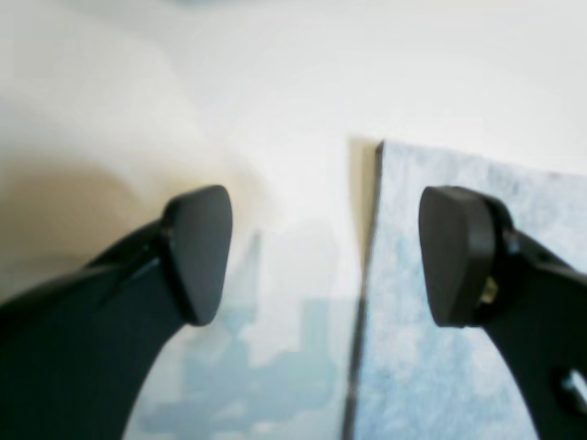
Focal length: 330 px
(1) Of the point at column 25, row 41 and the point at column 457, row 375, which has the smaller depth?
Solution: The point at column 457, row 375
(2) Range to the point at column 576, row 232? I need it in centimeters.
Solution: 17.2 centimeters
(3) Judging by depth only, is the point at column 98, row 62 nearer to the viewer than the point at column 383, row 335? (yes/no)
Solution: No
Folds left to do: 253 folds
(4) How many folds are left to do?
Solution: 253 folds
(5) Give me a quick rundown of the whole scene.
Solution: Two black gripper fingers reach in from the left and right over a pale surface. A light blue, mottled piece of what looks like fabric lies at the right, with a straight left edge. The left side is blurry, with soft shadows and bluish patches.
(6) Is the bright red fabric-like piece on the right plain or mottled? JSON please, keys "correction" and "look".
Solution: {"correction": "it is light blue, not bright red", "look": "mottled"}
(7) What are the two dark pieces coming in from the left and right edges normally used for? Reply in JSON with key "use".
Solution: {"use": "gripping and holding objects"}
